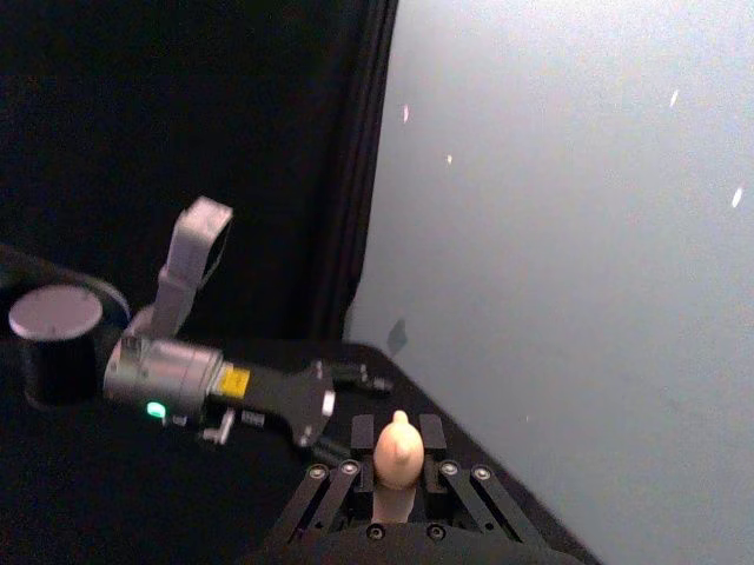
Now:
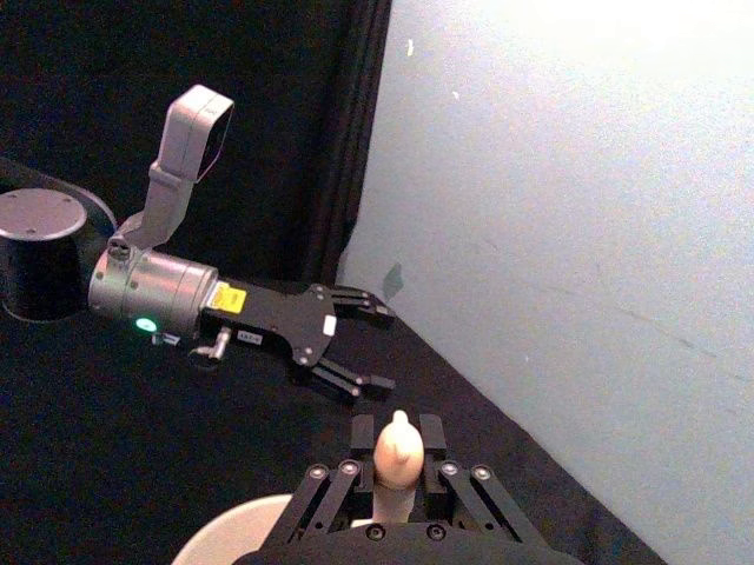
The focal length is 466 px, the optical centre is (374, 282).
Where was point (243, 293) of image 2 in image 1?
[247, 375]
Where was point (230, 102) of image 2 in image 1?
[230, 215]
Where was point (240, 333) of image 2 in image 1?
[244, 413]
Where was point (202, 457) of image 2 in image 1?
[209, 533]
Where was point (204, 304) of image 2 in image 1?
[210, 388]
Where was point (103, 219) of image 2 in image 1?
[117, 310]
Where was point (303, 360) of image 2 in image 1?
[303, 441]
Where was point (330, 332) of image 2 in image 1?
[329, 410]
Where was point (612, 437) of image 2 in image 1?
[614, 502]
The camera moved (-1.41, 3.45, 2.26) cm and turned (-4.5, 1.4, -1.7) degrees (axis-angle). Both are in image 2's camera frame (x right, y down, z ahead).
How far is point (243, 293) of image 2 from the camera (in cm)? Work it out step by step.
Match in image 1: (247, 375)
Lens distortion: small
Without the rotation = (247, 375) rotated by (4.5, -1.4, 1.7) degrees = (234, 334)
Disparity in y = 334 - 293 = 41 px
Pixels from centre = 334 - 282 = 52 px
Depth = (focal length * move down - pixels from centre * move ahead) / disparity = (466 * 3.45 - 52 * 2.26) / 41 = (1607.7 - 117.52) / 41 = 1490.18 / 41 = 36.3 cm
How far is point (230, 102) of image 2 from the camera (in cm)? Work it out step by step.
Match in image 1: (230, 215)
Lens distortion: small
Without the rotation = (230, 215) rotated by (4.5, -1.4, 1.7) degrees = (218, 172)
Disparity in y = 172 - 102 = 70 px
Pixels from centre = 172 - 282 = -110 px
Depth = (focal length * move down - pixels from centre * move ahead) / disparity = (466 * 3.45 - (-110) * 2.26) / 70 = (1607.7 - (-248.6)) / 70 = 1856.3 / 70 = 26.5 cm
